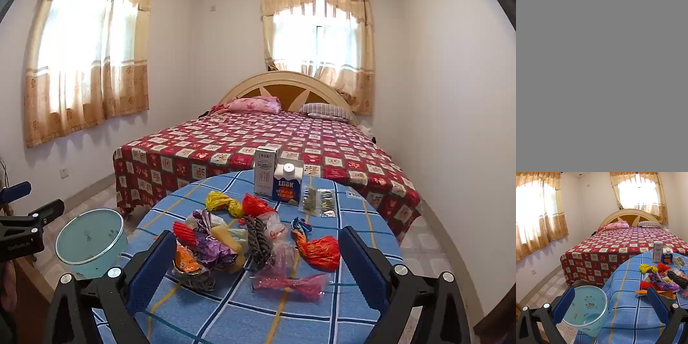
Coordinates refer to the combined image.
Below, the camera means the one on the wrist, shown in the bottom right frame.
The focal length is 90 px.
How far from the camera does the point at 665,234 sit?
1171 millimetres

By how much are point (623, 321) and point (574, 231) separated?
260.1 cm

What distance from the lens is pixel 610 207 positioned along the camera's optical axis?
8.043ft

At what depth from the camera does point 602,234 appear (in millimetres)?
1814

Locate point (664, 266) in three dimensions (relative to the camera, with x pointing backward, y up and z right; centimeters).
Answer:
(-37.4, -4.1, 31.5)

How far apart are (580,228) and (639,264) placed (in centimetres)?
262.9

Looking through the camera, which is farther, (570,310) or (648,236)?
(648,236)

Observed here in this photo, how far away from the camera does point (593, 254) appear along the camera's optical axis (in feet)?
2.99

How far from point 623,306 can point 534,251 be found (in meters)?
1.75

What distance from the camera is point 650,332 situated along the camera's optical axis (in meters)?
0.16

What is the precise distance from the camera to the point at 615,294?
33.2cm

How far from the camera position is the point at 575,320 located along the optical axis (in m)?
0.38

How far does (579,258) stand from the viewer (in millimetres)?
1005

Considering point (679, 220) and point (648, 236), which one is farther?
point (679, 220)

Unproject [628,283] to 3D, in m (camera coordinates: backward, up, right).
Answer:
(-0.372, -0.110, 0.114)

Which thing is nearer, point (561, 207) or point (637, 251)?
point (637, 251)

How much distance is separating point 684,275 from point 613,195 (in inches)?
110.68
